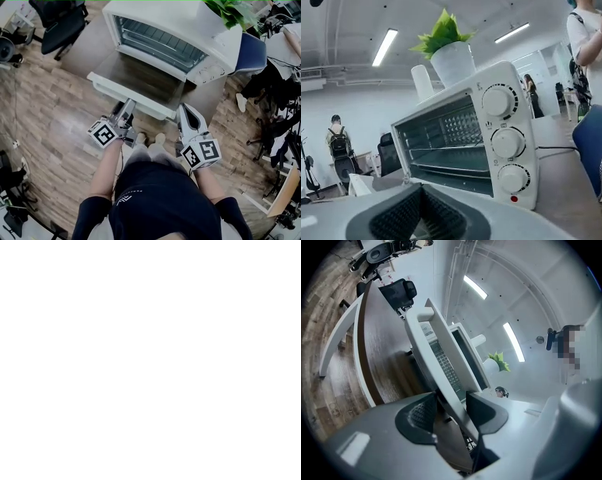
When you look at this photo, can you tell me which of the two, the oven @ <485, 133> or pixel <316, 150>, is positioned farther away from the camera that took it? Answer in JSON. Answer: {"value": "pixel <316, 150>"}
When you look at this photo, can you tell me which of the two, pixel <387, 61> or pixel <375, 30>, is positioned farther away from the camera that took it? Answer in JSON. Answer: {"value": "pixel <387, 61>"}
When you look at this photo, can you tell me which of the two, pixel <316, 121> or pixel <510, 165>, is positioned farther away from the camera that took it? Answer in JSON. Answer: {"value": "pixel <316, 121>"}
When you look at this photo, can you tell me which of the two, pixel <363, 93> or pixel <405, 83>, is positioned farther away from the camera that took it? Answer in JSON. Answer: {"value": "pixel <405, 83>"}
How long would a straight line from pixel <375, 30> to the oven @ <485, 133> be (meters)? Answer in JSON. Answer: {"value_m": 3.55}
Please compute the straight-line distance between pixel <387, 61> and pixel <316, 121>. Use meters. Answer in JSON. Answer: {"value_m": 2.99}
